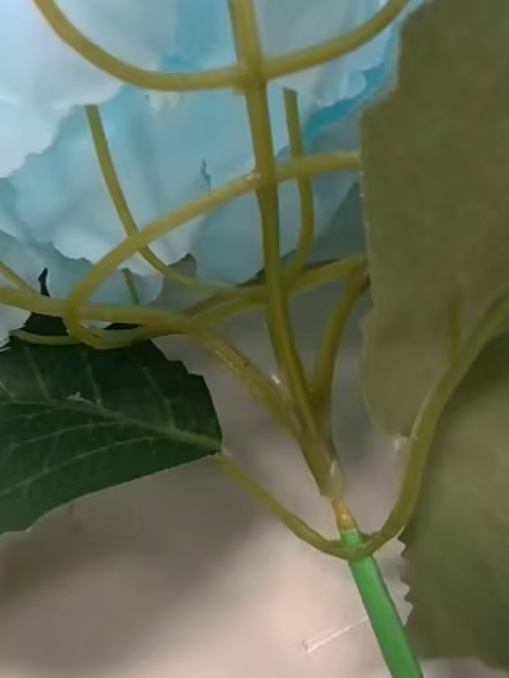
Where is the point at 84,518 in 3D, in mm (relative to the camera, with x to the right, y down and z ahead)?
(-33, 35, 118)

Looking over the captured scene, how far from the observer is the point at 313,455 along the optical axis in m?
0.111

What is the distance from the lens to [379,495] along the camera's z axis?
111mm

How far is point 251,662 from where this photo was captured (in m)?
0.109

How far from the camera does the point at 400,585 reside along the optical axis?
108mm

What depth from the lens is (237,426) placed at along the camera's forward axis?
0.384 ft

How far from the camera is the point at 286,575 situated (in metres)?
0.111

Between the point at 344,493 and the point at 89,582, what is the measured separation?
0.052 m

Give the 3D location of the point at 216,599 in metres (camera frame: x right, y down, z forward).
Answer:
(-0.007, 0.049, 0.112)

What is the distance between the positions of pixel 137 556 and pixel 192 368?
1.48 inches

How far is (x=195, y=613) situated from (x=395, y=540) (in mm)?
39

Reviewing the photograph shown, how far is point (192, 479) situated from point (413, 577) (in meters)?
0.043

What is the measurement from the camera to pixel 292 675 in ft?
0.352

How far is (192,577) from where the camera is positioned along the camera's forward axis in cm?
11.3

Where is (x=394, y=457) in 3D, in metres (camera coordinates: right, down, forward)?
(0.025, 0.022, 0.112)

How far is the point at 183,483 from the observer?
0.117 meters

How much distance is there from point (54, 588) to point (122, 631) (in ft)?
0.052
